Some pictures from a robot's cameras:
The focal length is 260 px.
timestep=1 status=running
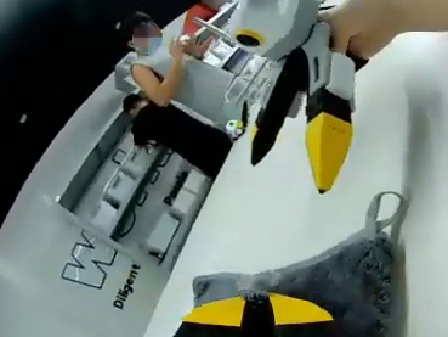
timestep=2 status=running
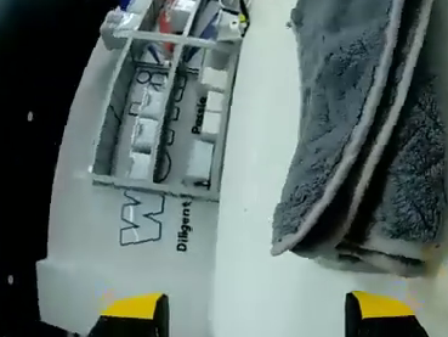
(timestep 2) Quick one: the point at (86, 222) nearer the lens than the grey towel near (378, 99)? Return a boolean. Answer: false
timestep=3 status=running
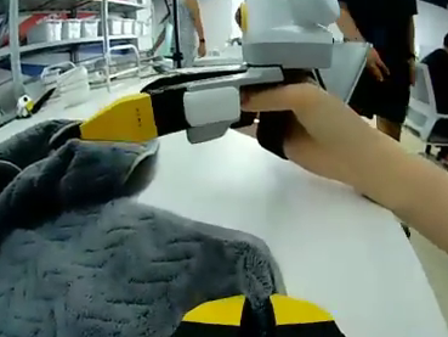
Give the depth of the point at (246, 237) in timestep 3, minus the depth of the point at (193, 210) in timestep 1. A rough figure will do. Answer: -231 cm
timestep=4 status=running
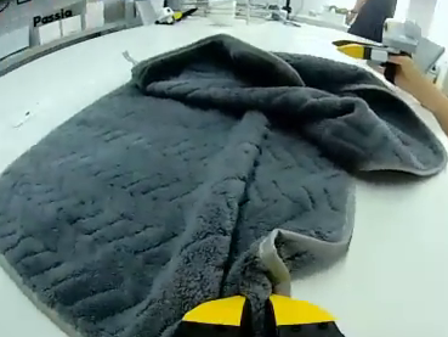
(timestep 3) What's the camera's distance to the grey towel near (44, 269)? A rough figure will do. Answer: 13 cm
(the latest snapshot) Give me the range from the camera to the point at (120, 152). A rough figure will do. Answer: 22 cm
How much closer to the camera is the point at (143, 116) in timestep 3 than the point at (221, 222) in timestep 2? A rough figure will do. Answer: 84 cm
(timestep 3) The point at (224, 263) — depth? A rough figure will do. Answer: 13 cm
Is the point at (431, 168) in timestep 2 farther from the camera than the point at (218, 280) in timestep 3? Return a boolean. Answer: false
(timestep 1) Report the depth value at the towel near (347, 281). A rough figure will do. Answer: 15 cm
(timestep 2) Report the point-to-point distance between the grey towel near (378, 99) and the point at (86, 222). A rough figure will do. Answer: 297 cm
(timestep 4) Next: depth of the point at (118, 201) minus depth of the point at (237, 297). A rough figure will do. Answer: 7 cm
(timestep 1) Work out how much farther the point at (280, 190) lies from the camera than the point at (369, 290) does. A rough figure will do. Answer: 28 cm
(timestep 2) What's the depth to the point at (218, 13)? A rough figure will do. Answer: 329 cm
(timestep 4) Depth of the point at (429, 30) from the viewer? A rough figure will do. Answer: 381 cm
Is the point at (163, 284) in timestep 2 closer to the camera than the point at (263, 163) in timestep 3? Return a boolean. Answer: false
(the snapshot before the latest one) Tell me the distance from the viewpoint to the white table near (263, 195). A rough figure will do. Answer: 21 cm
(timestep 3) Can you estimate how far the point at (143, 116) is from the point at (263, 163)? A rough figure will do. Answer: 15 cm
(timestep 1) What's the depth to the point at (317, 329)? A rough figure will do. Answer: 7 cm
